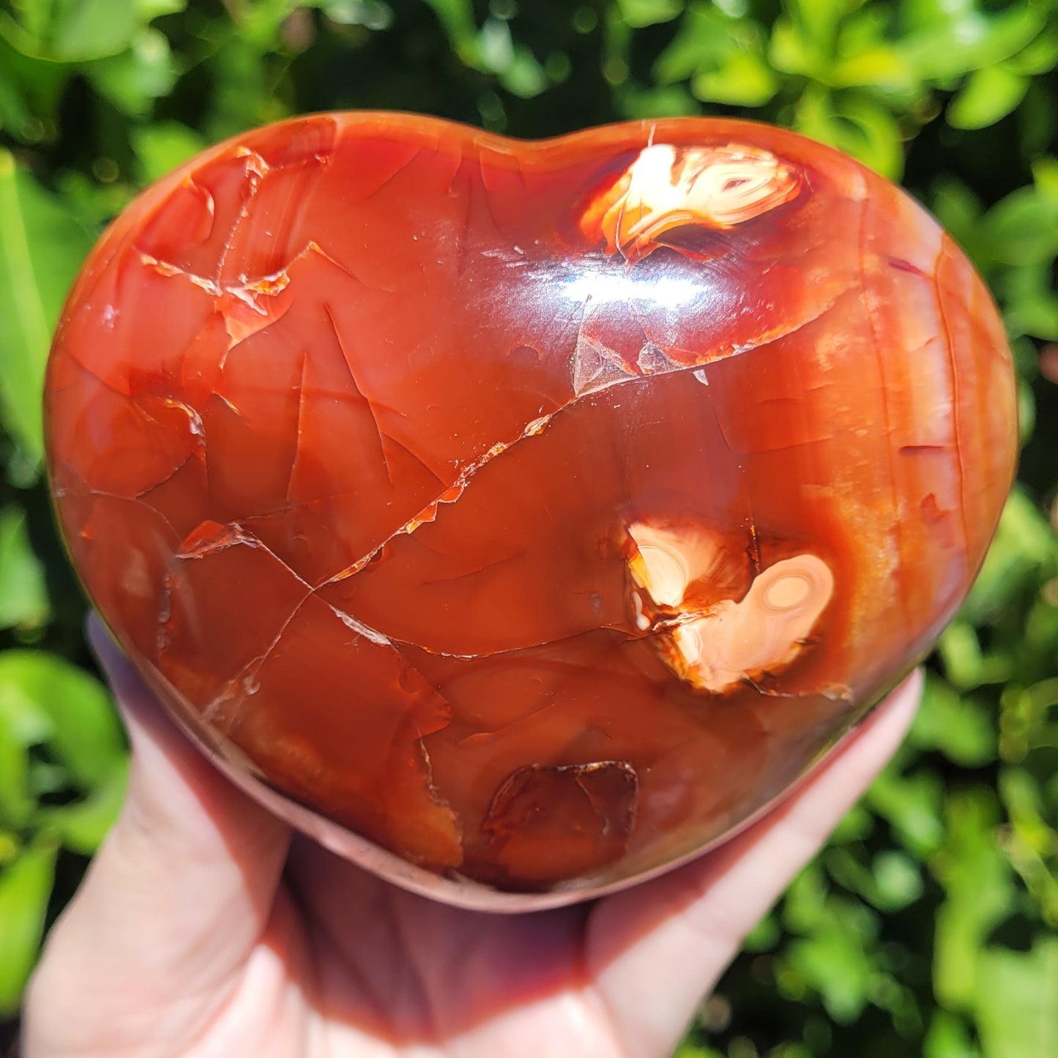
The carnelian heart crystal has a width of 0.120m.
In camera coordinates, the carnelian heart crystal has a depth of 0.177m.
